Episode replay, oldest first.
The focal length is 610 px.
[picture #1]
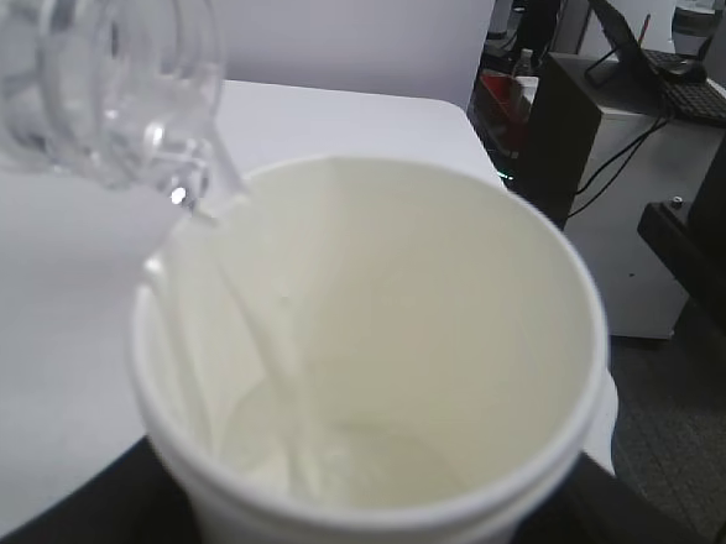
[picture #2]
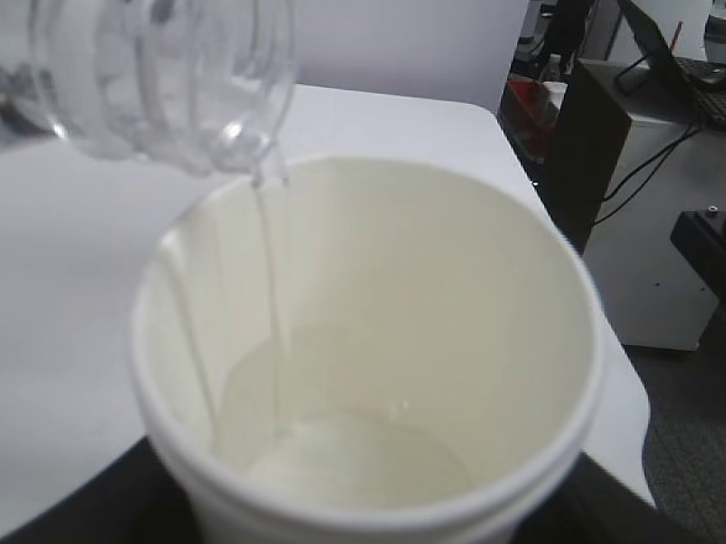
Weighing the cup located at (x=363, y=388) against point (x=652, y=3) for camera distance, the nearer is the cup located at (x=363, y=388).
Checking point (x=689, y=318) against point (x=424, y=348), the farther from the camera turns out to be point (x=689, y=318).
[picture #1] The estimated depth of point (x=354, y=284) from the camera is 13.5 cm.
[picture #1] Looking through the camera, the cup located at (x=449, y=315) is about 12.9 cm away.
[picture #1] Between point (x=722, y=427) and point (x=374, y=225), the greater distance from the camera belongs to point (x=722, y=427).
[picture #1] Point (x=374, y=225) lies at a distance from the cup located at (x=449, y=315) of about 2.5 cm.
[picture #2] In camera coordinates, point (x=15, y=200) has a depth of 38.4 cm.
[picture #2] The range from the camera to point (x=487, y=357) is 12.1 cm.
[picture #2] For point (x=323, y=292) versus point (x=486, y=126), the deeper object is point (x=486, y=126).
